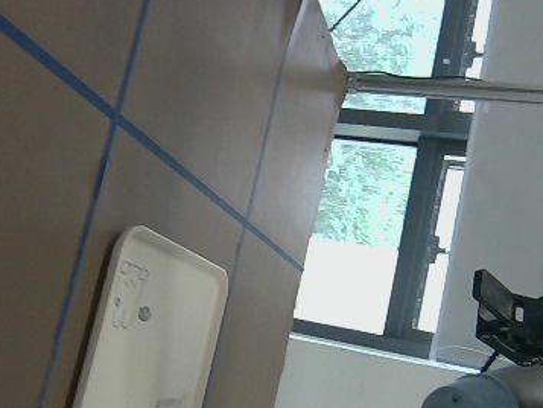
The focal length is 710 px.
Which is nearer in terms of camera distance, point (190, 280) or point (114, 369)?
point (114, 369)

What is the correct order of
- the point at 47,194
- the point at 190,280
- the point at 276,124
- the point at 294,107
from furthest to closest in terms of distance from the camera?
the point at 294,107, the point at 276,124, the point at 190,280, the point at 47,194

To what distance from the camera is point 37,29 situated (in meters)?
0.48

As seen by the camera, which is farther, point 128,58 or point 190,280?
point 190,280

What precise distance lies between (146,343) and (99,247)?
14.0 centimetres

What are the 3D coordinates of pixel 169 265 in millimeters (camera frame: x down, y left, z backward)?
(62, 103, -708)

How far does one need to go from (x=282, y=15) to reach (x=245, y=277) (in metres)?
0.35

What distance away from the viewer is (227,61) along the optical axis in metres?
0.79

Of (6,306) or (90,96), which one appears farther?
(90,96)

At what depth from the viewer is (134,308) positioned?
649mm

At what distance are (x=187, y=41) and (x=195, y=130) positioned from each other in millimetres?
90

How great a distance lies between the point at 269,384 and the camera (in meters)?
1.09

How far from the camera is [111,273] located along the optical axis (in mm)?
605

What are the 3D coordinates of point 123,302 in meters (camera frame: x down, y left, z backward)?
(0.089, 0.134, -0.630)

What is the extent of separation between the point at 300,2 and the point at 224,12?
26.1 centimetres

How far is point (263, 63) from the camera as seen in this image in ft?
2.94

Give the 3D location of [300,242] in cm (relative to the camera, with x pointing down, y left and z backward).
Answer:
(6.3, -4.6, -114.5)

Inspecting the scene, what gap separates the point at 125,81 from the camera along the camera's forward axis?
0.60 m

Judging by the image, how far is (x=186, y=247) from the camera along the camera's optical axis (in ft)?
2.46

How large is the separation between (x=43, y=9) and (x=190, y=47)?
0.765 feet

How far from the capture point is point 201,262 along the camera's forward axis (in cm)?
78.3

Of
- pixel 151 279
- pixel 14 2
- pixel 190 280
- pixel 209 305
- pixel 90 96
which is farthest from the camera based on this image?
pixel 209 305

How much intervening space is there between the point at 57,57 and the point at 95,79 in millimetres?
51
